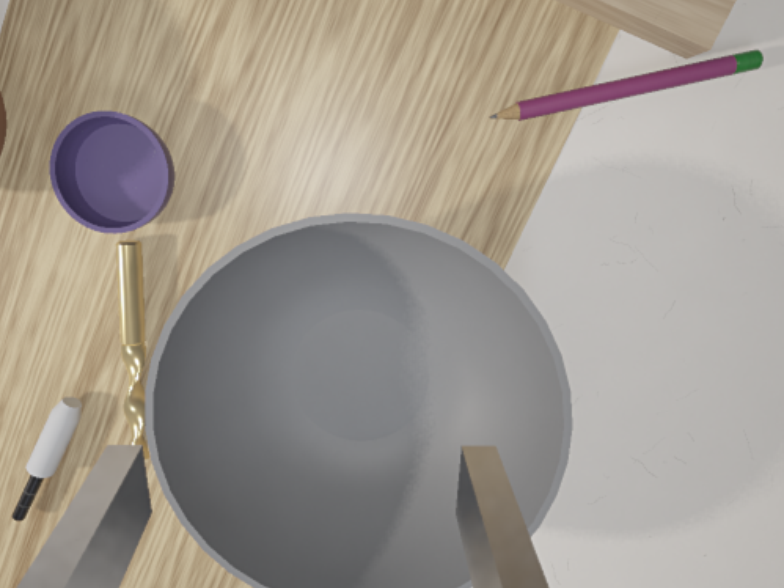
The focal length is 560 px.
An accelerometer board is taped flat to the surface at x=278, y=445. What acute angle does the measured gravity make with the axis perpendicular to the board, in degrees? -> 38
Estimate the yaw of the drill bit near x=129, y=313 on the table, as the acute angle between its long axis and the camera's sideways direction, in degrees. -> 88
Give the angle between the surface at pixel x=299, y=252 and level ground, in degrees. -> 59
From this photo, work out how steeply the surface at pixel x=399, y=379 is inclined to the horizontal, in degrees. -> 0
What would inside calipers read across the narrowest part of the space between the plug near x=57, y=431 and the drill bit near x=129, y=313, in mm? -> 21
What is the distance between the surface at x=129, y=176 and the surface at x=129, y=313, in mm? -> 60
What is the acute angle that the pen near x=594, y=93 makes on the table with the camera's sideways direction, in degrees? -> 11
